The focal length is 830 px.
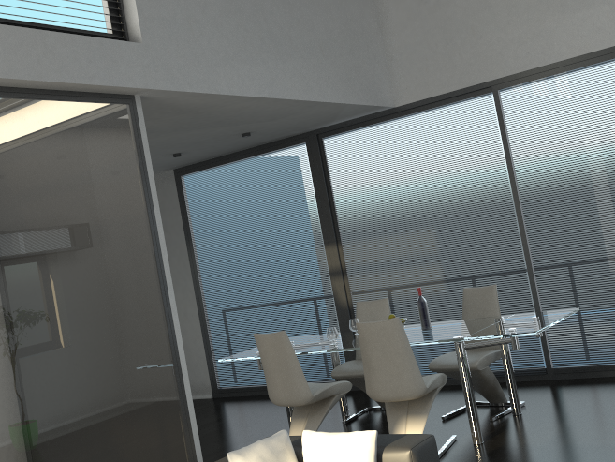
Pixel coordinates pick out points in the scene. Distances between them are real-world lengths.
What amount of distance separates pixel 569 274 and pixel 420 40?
2530mm

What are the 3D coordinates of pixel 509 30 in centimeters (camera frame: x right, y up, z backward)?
(178, 177, -733)

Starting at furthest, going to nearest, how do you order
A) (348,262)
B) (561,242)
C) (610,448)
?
(348,262), (561,242), (610,448)

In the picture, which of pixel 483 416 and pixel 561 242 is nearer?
pixel 483 416

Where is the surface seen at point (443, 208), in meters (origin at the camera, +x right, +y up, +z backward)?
(1.28, 0.21, -7.86)

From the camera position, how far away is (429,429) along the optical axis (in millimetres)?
6381

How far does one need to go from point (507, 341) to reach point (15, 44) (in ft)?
12.0

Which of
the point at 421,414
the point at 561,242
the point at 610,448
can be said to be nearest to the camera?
the point at 610,448

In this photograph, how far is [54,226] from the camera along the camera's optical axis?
15.4 feet

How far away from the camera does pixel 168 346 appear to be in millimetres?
5272

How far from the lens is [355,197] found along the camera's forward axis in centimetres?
839

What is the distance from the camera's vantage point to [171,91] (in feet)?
17.9

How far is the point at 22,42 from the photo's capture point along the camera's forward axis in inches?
177

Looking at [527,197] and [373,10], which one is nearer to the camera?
[527,197]

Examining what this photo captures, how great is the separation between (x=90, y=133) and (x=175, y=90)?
0.73 m

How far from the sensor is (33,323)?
4467 millimetres

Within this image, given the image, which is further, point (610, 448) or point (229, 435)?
point (229, 435)

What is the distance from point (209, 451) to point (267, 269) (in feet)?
8.46

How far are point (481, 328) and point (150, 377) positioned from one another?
2383 millimetres

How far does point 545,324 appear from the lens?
561 centimetres

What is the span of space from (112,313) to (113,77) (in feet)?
4.70

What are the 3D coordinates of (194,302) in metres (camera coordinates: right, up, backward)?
(-1.33, -0.83, -9.70)

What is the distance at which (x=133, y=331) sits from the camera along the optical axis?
504 cm
